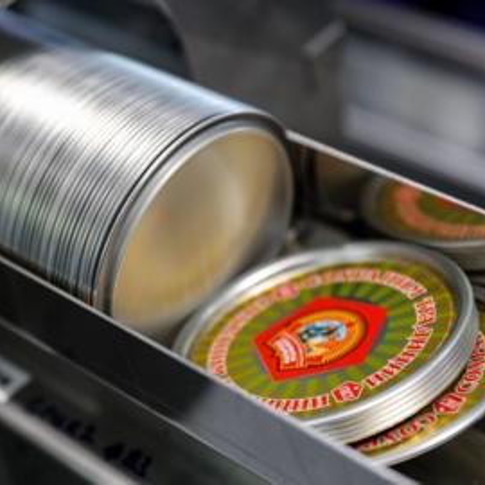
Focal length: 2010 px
length the round lid at pixel (x=342, y=333) please
Round it. -> 4 inches
